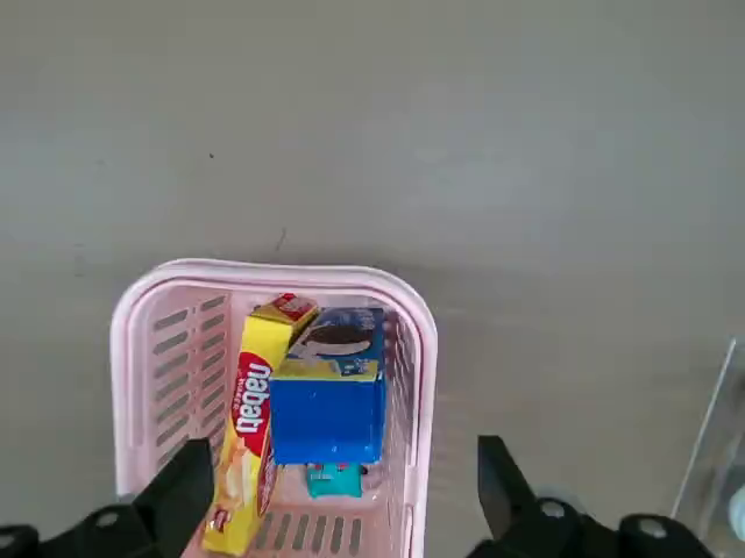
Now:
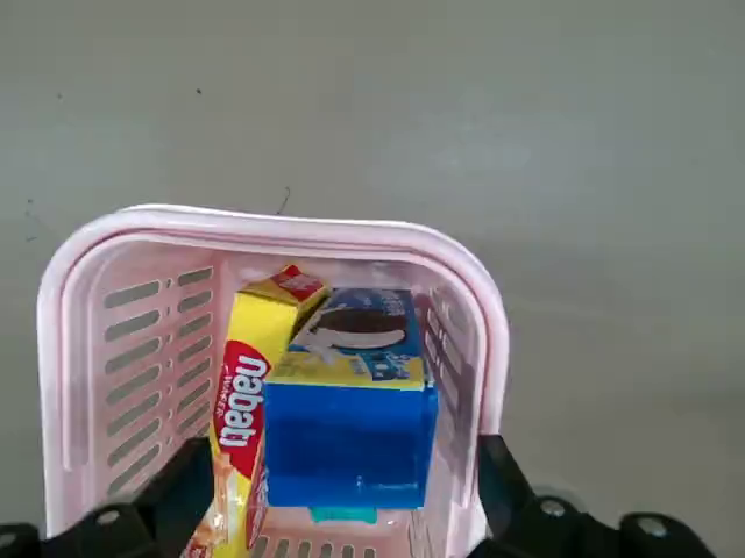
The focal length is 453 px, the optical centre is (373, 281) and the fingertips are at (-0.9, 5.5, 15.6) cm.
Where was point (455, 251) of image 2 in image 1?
[398, 287]
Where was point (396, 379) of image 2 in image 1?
[357, 374]
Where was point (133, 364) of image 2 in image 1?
[171, 371]
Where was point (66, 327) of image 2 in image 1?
[131, 349]
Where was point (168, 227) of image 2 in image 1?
[196, 275]
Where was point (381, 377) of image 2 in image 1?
[347, 373]
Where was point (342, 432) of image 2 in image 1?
[322, 411]
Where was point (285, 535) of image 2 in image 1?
[288, 510]
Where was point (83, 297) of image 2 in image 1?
[140, 326]
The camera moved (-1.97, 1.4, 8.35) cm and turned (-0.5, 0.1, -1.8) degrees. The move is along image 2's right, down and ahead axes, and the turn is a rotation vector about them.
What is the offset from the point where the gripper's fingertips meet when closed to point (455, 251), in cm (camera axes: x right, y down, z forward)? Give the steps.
Match in image 1: (398, 287)
Lens distortion: small
Corrected for the turn = (398, 287) rotated by (0.5, -0.1, 1.8) degrees = (397, 284)
Disparity in x = 397 - 455 = -58 px
Pixels from centre = 397 - 373 = 24 px
Depth = (focal length * move right - pixels from centre * move ahead) / disparity = (453 * (-1.97) - 24 * 8.35) / (-58) = (-892.41 - 200.4) / (-58) = -1092.81 / (-58) = 18.8 cm
Right of the camera = (x - centre x) * depth / focal length = (455 - 373) * 18.8 / 453 = 3.4 cm
Down from the camera = (y - centre y) * depth / focal length = (251 - 281) * 18.8 / 453 = -1.2 cm
From the fingertips = (right, down, depth) - fingertips = (3.4, -1.2, 18.8) - (-0.9, 5.5, 15.6) = (4.3, -6.7, 3.2) cm
Between the fingers? no
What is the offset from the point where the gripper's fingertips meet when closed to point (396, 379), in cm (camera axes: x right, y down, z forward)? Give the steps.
Match in image 1: (357, 374)
Lens distortion: small
Corrected for the turn = (357, 374) rotated by (0.5, -0.1, 1.8) degrees = (353, 369)
Disparity in x = 353 - 396 = -43 px
Pixels from centre = 353 - 373 = -20 px
Depth = (focal length * move right - pixels from centre * move ahead) / disparity = (453 * (-1.97) - (-20) * 8.35) / (-43) = (-892.41 - (-167)) / (-43) = -725.41 / (-43) = 16.9 cm
Right of the camera = (x - centre x) * depth / focal length = (396 - 373) * 16.9 / 453 = 0.9 cm
Down from the camera = (y - centre y) * depth / focal length = (379 - 281) * 16.9 / 453 = 3.7 cm
From the fingertips = (right, down, depth) - fingertips = (0.9, 3.7, 16.9) - (-0.9, 5.5, 15.6) = (1.8, -1.8, 1.3) cm
Between the fingers? no
